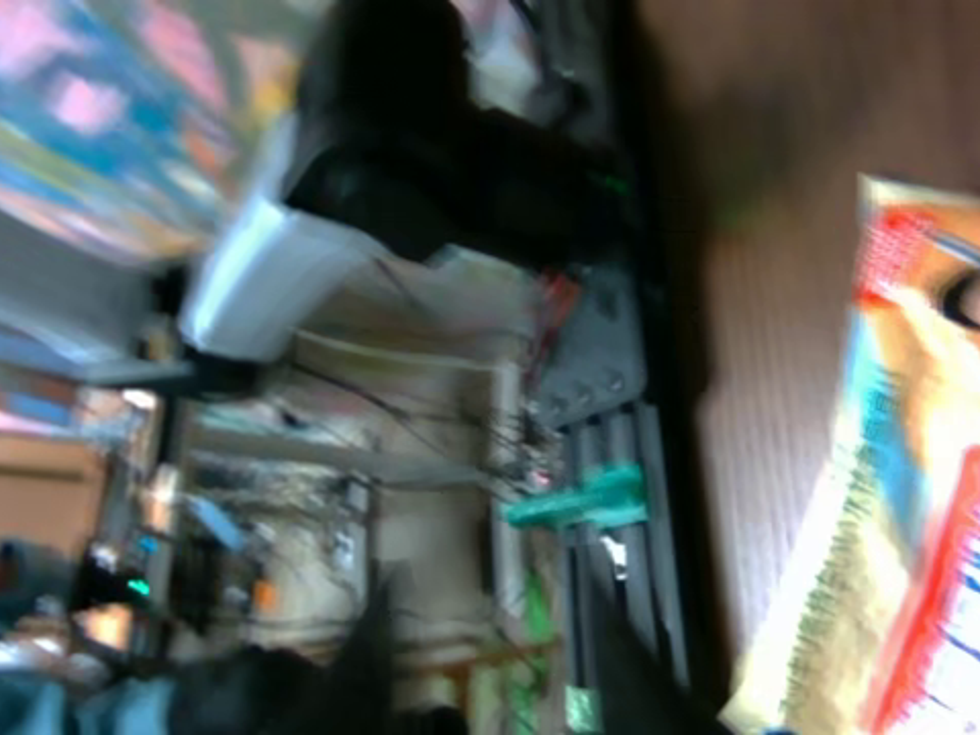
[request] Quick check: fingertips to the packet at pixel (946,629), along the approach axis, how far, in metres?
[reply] around 0.061 m
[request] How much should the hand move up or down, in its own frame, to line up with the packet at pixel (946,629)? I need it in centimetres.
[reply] 6.8 cm down
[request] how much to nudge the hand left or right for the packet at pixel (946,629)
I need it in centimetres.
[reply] 12.9 cm to the right
